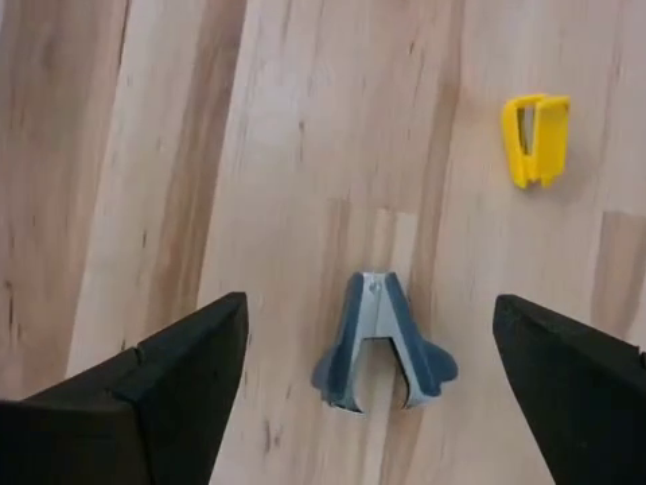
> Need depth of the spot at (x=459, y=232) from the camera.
19.8cm
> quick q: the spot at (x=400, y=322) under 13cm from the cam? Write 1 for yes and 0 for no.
0
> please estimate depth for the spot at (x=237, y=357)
9.9cm
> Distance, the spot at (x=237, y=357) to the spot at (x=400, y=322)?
9.2cm
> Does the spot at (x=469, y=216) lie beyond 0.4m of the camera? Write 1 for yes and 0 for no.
0
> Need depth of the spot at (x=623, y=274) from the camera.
21.4cm
